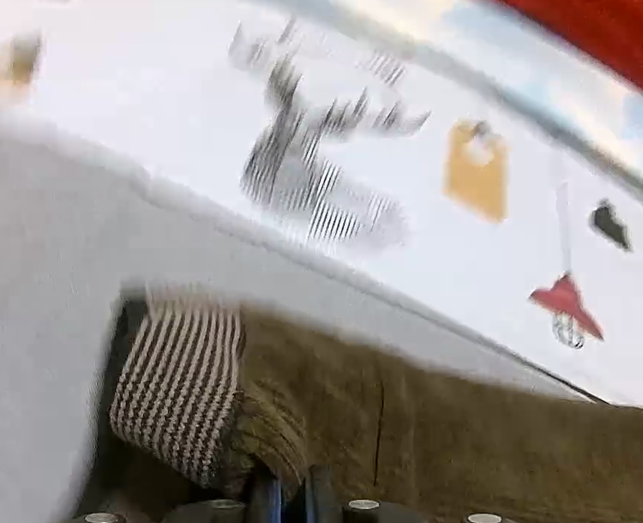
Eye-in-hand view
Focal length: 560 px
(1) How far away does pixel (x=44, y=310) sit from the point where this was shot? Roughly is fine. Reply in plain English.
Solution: I'd say 252mm.
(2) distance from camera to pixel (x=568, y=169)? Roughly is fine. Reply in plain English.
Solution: Looks like 518mm.
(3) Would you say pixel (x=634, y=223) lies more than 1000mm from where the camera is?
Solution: No.
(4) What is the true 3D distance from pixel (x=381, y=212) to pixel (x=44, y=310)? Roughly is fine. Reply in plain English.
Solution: Around 223mm.
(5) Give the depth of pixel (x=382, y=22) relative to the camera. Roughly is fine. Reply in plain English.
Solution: It's roughly 546mm from the lens.
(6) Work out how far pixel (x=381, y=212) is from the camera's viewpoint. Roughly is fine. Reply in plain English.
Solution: Estimated at 377mm.
